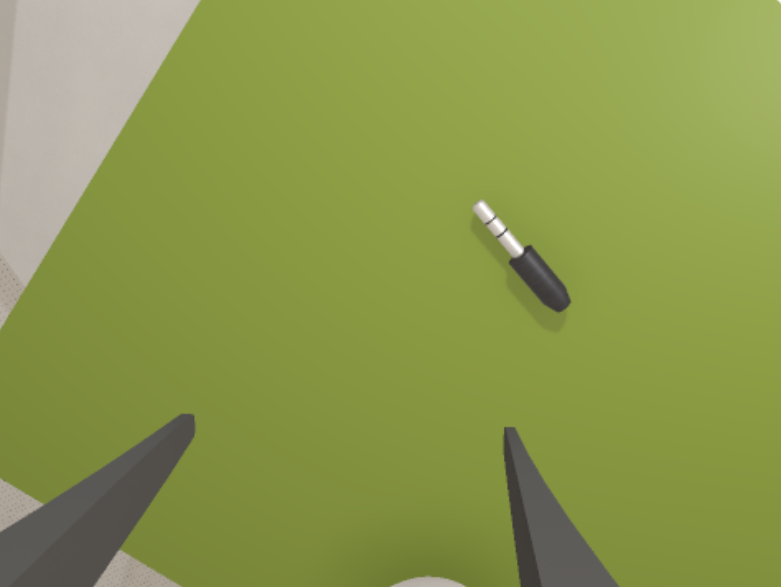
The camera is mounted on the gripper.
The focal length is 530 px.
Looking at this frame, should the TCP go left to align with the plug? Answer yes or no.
No.
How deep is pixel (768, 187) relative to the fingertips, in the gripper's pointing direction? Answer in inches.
~4.8 in.
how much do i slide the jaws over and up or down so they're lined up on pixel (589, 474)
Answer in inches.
Right 3.7 in, then down 4.1 in.
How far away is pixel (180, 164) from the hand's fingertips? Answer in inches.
~6.5 in.
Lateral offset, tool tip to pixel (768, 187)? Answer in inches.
Right 6.5 in.
